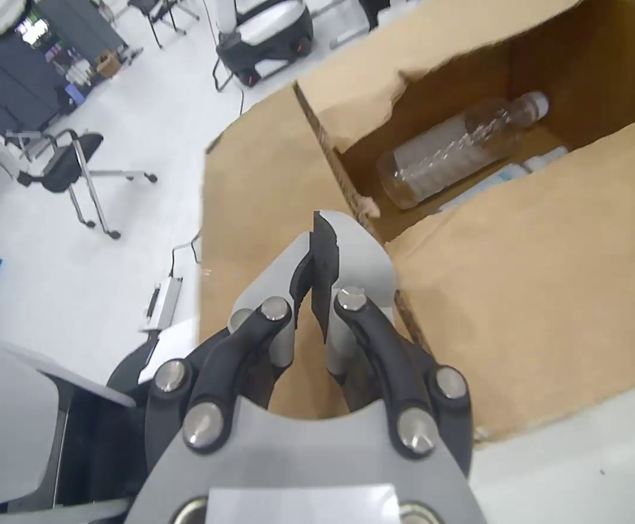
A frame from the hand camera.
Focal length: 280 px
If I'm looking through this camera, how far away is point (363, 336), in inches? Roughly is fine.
3 inches.

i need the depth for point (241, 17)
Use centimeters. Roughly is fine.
173 centimeters.

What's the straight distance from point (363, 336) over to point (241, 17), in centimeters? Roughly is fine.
241 centimeters.

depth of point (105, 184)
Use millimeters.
2218 millimeters.

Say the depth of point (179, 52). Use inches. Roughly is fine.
114 inches.

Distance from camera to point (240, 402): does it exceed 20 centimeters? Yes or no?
No.

